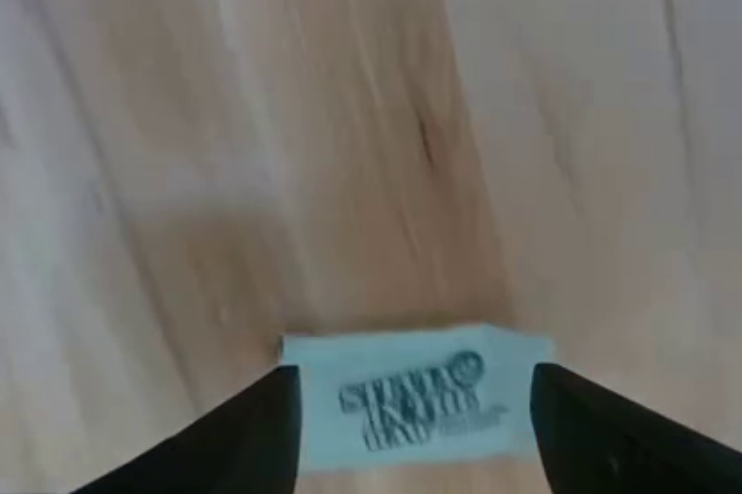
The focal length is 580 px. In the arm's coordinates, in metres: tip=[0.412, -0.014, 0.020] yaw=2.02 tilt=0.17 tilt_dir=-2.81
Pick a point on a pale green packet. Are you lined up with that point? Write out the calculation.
Pale green packet: at (414, 395)
Where the gripper would land: (413, 358)
Gap right in the image ≈ 0.000 m
Gap up in the image ≈ -0.009 m
Image right, in the arm's axes = (cos(yaw), sin(yaw)) = (cos(2.02), sin(2.02)) = (-0.434, 0.901)
Image up, in the arm's axes = (-sin(yaw), cos(yaw)) = (-0.901, -0.434)
Move = gap right × image right + gap up × image up = 0.000 × (-0.434, 0.901) + (-0.009) × (-0.901, -0.434) = (0.008, 0.004) m
Target = tip + move = (0.412, -0.014) + (0.008, 0.004) = (0.420, -0.010) m
Distance to move = √(0.008² + 0.004²) = 0.009 m
Lined up (within 0.02 m)? 0.009 < 0.02, so yes
